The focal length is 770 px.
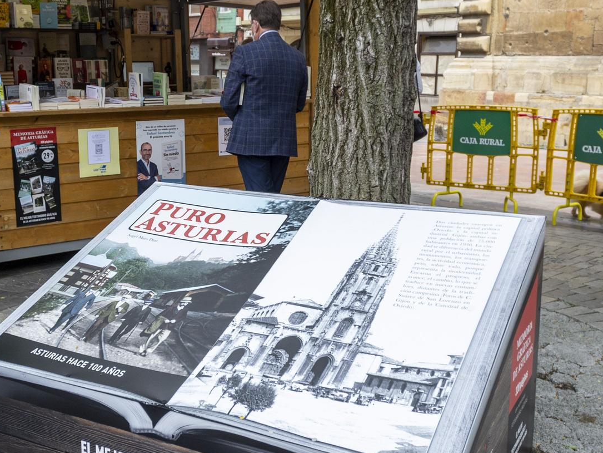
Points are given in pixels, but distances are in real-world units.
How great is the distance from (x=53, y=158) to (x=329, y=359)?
172 inches

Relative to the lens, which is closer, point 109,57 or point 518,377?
point 518,377

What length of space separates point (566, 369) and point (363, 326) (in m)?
2.38

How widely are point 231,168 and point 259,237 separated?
4532 millimetres

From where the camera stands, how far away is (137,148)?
6533 mm

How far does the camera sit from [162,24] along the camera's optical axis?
349 inches

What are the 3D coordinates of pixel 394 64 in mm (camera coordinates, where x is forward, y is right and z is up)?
(3601, 432, 756)

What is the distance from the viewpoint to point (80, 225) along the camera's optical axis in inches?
251

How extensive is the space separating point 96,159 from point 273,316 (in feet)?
13.9

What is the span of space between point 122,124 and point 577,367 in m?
3.98

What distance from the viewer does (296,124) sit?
6935mm

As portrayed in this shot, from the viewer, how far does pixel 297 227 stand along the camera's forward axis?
2853mm

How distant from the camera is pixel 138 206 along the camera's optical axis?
3185mm

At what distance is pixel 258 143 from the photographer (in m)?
5.79

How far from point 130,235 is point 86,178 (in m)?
3.47

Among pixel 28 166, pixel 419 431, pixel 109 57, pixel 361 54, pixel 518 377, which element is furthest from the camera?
pixel 109 57

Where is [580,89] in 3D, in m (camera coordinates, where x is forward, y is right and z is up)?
(15.82, 5.56, 2.75)

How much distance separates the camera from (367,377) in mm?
2253

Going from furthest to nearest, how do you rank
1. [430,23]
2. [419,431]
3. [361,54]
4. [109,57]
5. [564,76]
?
[430,23], [564,76], [109,57], [361,54], [419,431]

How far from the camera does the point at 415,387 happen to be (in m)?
2.20

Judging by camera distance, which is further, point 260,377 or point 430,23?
point 430,23

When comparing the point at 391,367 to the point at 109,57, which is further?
the point at 109,57

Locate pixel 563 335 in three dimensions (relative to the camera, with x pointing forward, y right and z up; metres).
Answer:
(4.93, 1.59, -0.66)
